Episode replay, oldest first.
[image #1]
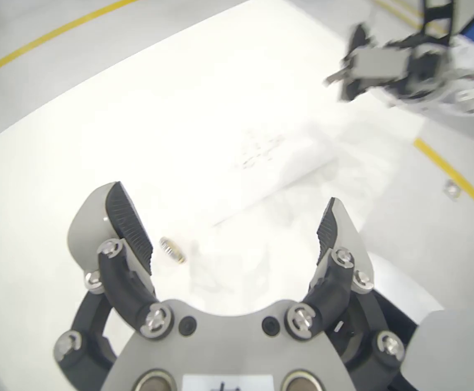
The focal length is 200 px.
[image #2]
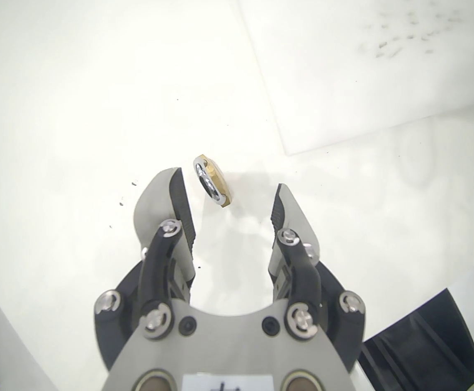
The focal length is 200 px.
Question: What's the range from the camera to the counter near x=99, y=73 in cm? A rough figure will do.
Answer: 18

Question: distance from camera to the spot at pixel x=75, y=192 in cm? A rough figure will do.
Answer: 19

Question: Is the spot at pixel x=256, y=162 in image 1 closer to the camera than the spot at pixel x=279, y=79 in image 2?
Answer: no

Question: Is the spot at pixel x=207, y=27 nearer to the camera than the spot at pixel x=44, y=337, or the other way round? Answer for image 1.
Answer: spot at pixel x=44, y=337

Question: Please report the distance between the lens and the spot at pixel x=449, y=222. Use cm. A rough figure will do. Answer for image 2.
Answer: 18

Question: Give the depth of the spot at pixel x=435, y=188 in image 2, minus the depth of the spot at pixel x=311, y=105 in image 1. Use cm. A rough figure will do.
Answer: -26

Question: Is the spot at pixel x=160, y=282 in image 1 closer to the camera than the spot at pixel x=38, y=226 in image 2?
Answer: no

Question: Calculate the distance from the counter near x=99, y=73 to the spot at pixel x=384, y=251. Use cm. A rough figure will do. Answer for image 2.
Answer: 32

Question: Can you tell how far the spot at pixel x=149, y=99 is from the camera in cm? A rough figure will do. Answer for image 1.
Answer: 38

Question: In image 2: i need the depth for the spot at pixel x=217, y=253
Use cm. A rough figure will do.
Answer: 19

